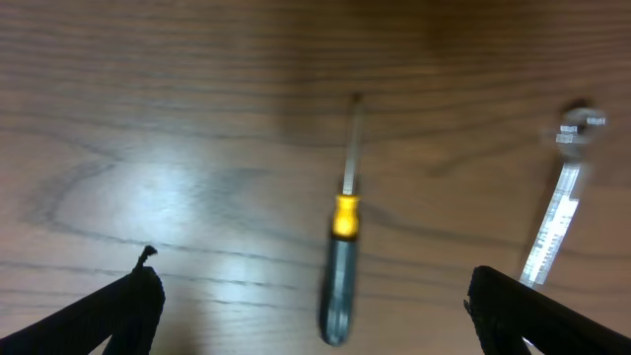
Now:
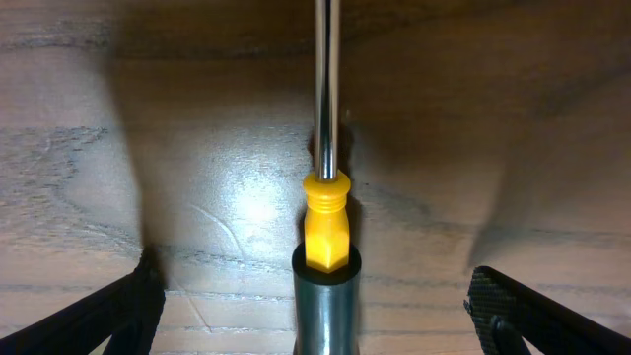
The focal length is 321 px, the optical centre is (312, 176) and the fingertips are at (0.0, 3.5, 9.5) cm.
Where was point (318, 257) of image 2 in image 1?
[341, 229]
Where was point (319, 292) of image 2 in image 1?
[341, 245]
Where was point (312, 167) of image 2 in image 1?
[337, 191]
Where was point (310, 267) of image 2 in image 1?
[336, 235]
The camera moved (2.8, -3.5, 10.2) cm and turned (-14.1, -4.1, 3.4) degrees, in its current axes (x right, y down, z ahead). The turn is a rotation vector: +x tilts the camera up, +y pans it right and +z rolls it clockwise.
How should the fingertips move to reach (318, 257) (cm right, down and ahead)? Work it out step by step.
Same point in image 1: (341, 229)
Lens distortion: small
With the camera's turn undone = (341, 229) rotated by (14.1, 4.1, -3.4) degrees = (365, 147)
Disparity in y = 147 − 257 = -110 px
Pixels from centre = 147 − 176 = -29 px
Depth = (focal length × move down − pixels from centre × move ahead) / disparity = (321 × (-3.5) − (-29) × 10.2) / (-110) = (-1123.5 − (-295.8)) / (-110) = -827.7 / (-110) = 7.5 cm
Right of the camera = (x − centre x) × depth / focal length = (318 − 312) × 7.5 / 321 = 0.1 cm
Down from the camera = (y − centre y) × depth / focal length = (257 − 176) × 7.5 / 321 = 1.9 cm
From the fingertips = (right, down, depth) − fingertips = (0.1, 1.9, 7.5) − (0.0, 3.5, 9.5) = (0.1, -1.6, -2.0) cm
Between the fingers? no
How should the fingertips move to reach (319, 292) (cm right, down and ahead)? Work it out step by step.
Same point in image 1: (341, 245)
Lens distortion: small
With the camera's turn undone = (341, 245) rotated by (14.1, 4.1, -3.4) degrees = (365, 163)
Disparity in y = 163 − 292 = -129 px
Pixels from centre = 163 − 176 = -13 px
Depth = (focal length × move down − pixels from centre × move ahead) / disparity = (321 × (-3.5) − (-13) × 10.2) / (-129) = (-1123.5 − (-132.6)) / (-129) = -990.9 / (-129) = 7.7 cm
Right of the camera = (x − centre x) × depth / focal length = (319 − 312) × 7.7 / 321 = 0.2 cm
Down from the camera = (y − centre y) × depth / focal length = (292 − 176) × 7.7 / 321 = 2.8 cm
From the fingertips = (right, down, depth) − fingertips = (0.2, 2.8, 7.7) − (0.0, 3.5, 9.5) = (0.2, -0.7, -1.8) cm
Between the fingers? maybe
